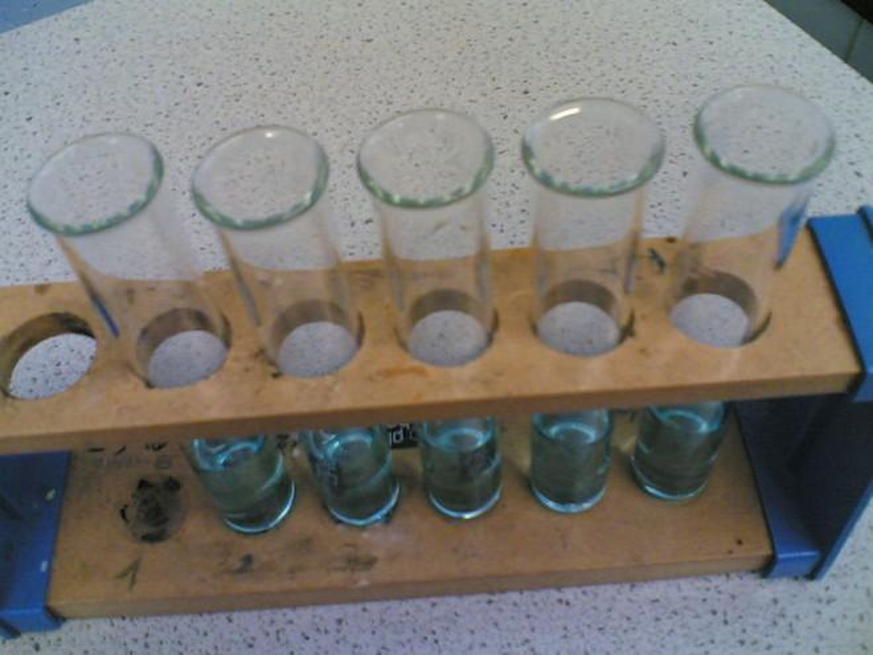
the surface at (245,544) depth value: 37 cm
the wooden bottom shelf at (393,544) depth from viewpoint: 37 cm
distance from camera to the test tube at (434,230): 31 cm
the surface at (475,466) distance from viewpoint: 36 cm
distance the surface at (281,172) to the test tube at (434,230): 4 cm
point-to-point distance the wooden bottom shelf at (393,544)–the glass test tube at (745,208): 13 cm
